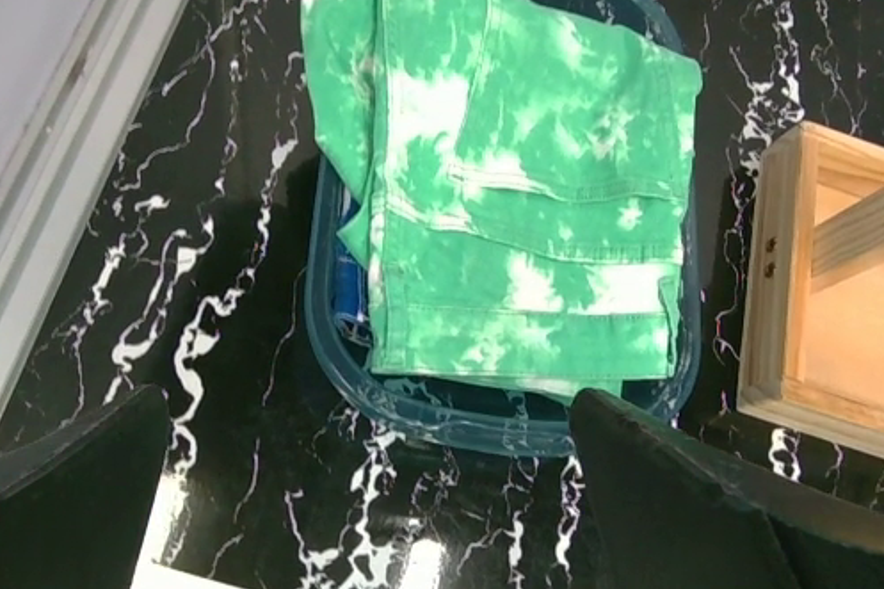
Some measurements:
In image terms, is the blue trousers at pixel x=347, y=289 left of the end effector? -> yes
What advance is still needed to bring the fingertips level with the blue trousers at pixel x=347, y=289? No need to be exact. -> 8 inches
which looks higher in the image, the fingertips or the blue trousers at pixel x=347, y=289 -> the blue trousers at pixel x=347, y=289
